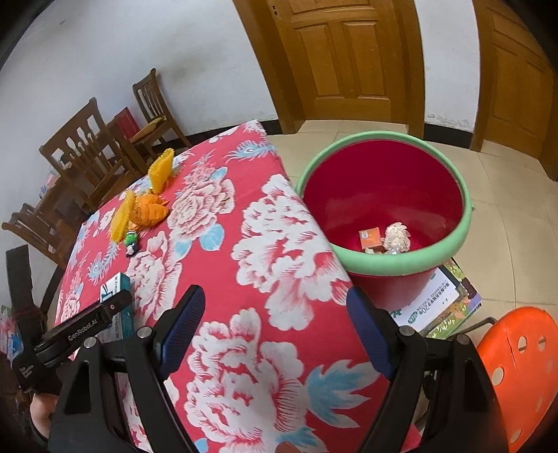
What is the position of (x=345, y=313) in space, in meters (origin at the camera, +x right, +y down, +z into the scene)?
(0.052, 0.062, 0.147)

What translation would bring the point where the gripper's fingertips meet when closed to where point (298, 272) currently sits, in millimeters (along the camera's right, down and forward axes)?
(17, -1, 52)

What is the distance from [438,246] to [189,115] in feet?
6.684

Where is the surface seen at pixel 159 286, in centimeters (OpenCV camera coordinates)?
(-13.5, 6.4, 21.5)

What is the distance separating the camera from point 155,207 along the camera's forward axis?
28.2cm

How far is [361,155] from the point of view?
332 millimetres

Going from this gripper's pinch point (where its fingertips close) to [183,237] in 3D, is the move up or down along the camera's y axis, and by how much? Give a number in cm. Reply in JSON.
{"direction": "up", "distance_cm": 2.8}

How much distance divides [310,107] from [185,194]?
1456 millimetres

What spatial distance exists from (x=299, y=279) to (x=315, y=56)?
1.512m

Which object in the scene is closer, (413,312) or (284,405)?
(284,405)

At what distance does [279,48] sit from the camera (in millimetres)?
1052

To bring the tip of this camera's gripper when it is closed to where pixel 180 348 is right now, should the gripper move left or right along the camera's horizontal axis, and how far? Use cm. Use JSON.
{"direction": "left", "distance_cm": 4.2}

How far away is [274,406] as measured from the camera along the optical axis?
0.116m

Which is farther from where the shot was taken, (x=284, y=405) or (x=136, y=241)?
(x=136, y=241)

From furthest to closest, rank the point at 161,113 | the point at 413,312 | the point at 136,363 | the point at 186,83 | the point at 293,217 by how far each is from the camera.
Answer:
the point at 161,113
the point at 186,83
the point at 413,312
the point at 293,217
the point at 136,363

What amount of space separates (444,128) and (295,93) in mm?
1055

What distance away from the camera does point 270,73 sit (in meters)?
1.098

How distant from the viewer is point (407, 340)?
0.062 meters

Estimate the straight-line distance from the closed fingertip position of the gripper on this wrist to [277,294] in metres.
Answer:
0.048

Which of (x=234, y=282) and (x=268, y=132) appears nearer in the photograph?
(x=234, y=282)

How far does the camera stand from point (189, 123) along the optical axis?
1706 millimetres

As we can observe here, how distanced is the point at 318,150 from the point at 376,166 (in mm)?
986

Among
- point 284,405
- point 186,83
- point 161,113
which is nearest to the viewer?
point 284,405

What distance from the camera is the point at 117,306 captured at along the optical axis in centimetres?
17.0

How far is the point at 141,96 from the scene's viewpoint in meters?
1.455

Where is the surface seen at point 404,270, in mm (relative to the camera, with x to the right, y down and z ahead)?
(116, 36, 169)

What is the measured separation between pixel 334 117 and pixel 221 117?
35.64 inches
